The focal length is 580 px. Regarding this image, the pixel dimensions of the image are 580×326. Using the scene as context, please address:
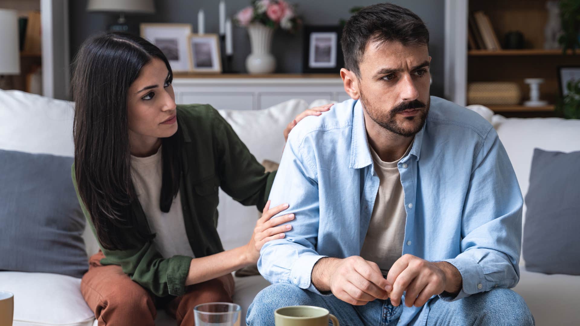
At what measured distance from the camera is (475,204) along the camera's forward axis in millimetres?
1292

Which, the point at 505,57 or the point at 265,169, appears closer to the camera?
the point at 265,169

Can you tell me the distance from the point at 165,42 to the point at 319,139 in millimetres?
2974

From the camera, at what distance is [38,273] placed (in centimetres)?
170

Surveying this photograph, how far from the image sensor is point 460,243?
4.38ft

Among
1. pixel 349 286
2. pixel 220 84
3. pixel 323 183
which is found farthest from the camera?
pixel 220 84

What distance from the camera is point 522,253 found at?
6.18 ft

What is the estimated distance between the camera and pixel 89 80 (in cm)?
144

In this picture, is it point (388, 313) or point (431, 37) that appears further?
point (431, 37)

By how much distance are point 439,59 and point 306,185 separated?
3274mm

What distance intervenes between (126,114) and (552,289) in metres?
1.23

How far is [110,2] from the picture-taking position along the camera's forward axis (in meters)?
3.75

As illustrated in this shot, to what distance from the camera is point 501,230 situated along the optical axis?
4.03 ft

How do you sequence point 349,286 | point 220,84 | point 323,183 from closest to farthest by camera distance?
1. point 349,286
2. point 323,183
3. point 220,84

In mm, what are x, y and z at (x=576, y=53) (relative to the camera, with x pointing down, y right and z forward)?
(-760, 1997, 4062)

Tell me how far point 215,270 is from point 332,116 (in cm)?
47

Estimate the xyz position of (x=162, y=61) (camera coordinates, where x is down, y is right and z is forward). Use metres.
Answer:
(-0.26, -0.32, 1.47)

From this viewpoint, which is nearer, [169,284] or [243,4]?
[169,284]

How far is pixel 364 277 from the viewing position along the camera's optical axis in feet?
3.44

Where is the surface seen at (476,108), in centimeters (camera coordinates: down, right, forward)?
(-21, 70, 219)

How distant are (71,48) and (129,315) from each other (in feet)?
10.7

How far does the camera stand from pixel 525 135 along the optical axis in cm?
207

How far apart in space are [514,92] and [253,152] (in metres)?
2.57
